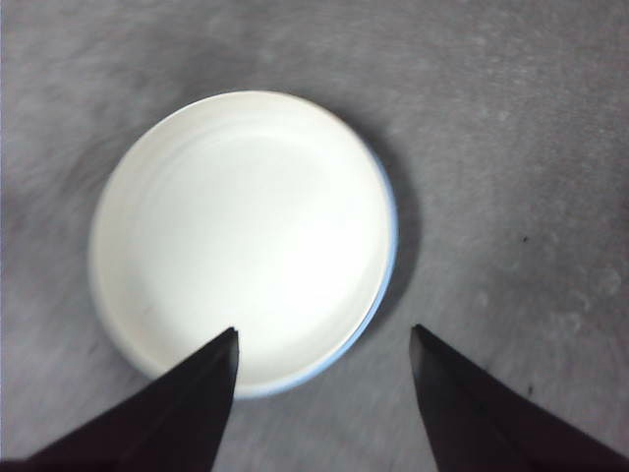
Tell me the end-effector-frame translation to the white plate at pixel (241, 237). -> left 5.8 cm, then down 4.2 cm, then forward 18.5 cm
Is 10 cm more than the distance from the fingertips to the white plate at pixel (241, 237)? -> no
